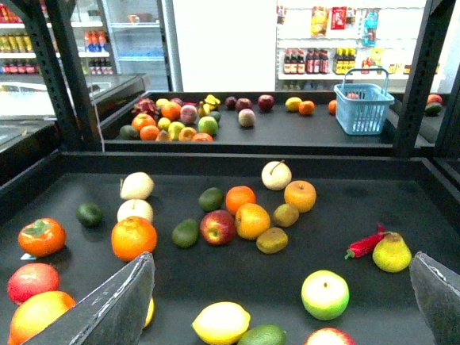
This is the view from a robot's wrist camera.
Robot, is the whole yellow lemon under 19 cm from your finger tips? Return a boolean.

false

